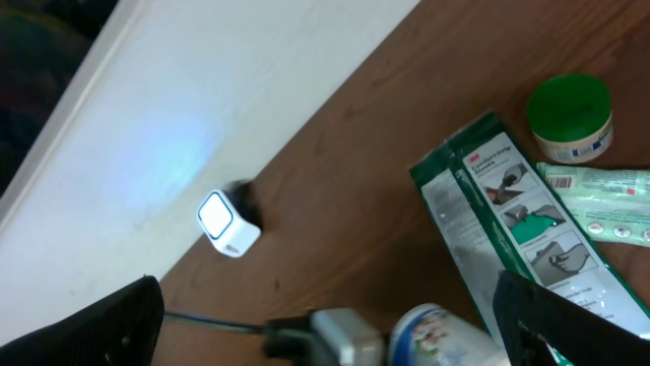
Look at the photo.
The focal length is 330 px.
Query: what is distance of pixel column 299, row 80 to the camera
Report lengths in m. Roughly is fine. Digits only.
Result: 0.64
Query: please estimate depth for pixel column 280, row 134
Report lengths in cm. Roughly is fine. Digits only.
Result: 72
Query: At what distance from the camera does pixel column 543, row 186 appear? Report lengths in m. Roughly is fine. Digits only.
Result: 0.36
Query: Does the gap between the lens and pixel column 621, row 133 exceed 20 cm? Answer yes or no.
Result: yes
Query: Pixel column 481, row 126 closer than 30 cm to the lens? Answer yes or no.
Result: no
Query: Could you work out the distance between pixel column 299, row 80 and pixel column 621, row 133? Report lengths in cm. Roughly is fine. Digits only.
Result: 49
